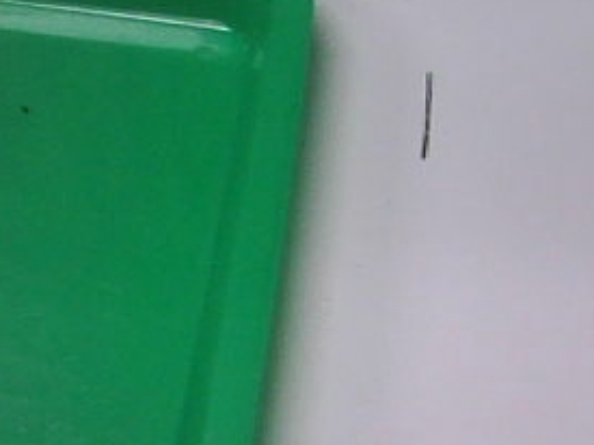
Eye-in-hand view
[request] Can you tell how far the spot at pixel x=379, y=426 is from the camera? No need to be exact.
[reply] 32 centimetres
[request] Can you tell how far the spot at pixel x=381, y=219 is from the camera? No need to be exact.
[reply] 36 centimetres
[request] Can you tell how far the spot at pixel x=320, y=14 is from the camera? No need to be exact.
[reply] 40 centimetres
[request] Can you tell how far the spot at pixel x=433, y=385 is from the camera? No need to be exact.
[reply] 33 centimetres
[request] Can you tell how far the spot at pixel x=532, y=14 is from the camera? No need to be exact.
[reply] 41 centimetres
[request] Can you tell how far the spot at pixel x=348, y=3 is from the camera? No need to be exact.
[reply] 41 centimetres
